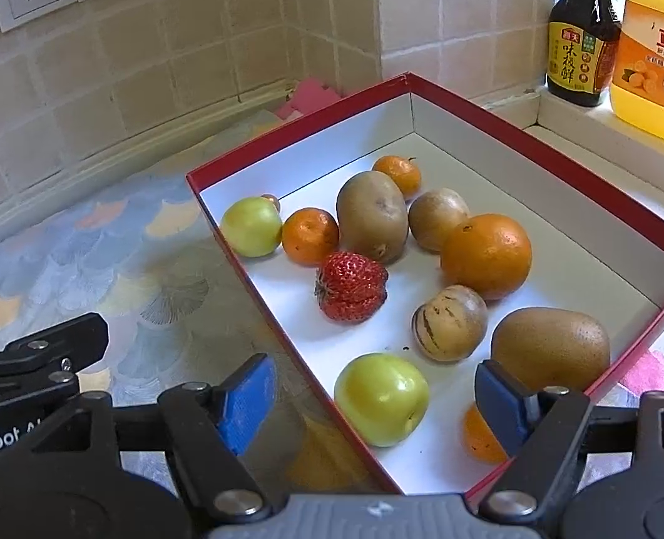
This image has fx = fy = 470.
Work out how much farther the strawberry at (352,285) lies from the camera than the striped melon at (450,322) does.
3.8 centimeters
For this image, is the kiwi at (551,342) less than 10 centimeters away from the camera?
nope
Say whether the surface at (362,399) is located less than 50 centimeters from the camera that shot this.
yep
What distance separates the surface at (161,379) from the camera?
29.6 centimeters
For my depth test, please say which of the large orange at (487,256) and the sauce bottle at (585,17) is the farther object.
the sauce bottle
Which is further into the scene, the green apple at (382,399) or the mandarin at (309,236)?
the mandarin
